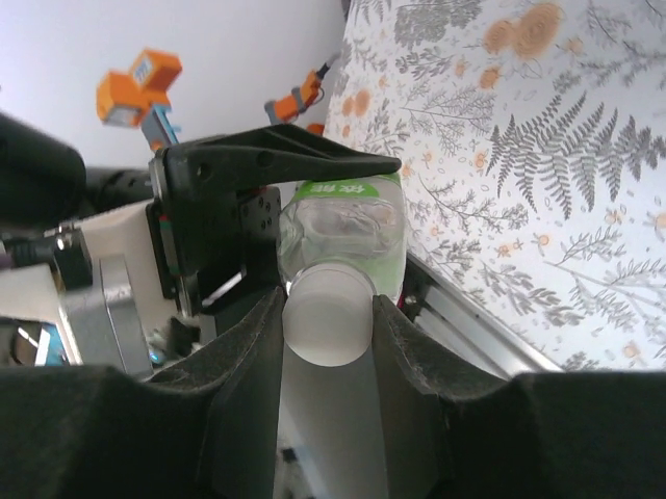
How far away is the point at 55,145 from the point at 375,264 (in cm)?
17.3

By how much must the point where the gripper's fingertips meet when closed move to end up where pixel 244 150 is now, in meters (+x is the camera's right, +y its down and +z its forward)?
(-0.040, -0.064, 0.039)

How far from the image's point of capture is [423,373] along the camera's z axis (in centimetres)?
7.6

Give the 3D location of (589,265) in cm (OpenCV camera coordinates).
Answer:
(20.2, 1.4, 32.2)

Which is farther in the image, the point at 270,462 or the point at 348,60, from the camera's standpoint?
the point at 348,60

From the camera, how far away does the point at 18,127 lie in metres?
0.189

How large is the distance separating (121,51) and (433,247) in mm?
521

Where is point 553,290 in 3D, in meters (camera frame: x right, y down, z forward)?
(0.187, 0.037, 0.348)

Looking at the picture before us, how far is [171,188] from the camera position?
17.7 cm

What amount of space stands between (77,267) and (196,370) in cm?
8.8

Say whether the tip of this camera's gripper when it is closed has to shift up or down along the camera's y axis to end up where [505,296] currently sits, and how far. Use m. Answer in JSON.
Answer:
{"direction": "down", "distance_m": 0.028}

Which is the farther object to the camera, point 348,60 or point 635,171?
point 348,60

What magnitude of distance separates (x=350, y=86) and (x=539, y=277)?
425 mm

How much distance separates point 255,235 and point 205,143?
3.05 inches

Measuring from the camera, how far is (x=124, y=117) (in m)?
0.624

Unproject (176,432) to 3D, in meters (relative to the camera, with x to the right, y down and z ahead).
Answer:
(-0.020, 0.024, 0.052)

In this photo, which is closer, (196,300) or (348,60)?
(196,300)

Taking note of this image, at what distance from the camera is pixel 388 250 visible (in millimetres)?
185

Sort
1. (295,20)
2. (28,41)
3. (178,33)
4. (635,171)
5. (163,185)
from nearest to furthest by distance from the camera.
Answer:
(163,185) → (635,171) → (28,41) → (178,33) → (295,20)

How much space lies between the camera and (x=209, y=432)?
57 millimetres

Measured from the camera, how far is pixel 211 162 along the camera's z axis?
178 mm

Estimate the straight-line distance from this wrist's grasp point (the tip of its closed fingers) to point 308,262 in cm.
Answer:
3.6

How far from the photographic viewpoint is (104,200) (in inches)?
8.90

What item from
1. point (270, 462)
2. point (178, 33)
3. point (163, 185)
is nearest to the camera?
point (270, 462)

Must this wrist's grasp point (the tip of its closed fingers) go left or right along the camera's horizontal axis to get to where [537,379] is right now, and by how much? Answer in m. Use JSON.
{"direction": "right", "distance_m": 0.020}

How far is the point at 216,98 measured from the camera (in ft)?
2.204

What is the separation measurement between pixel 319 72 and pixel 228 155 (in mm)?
614
